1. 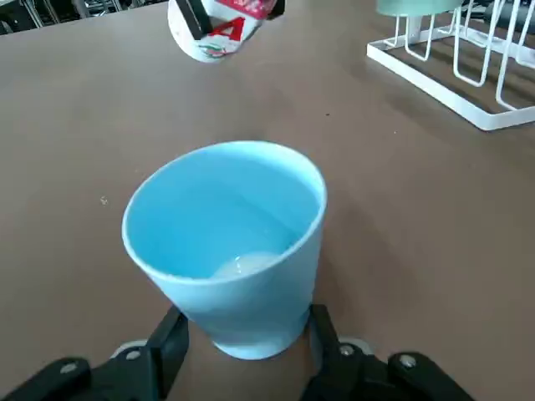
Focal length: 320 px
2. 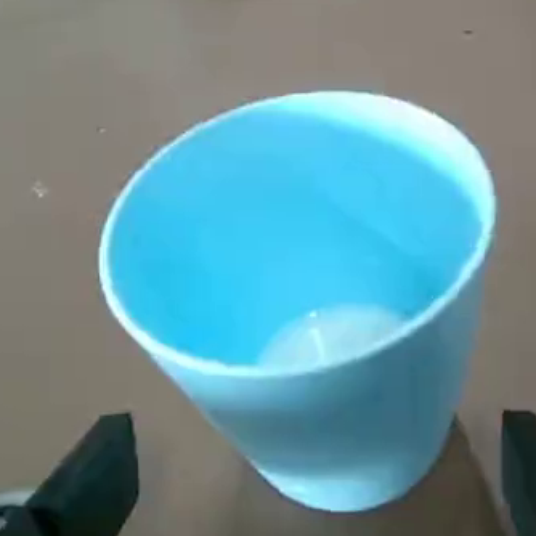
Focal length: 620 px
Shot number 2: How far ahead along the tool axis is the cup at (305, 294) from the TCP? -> 0.028 m
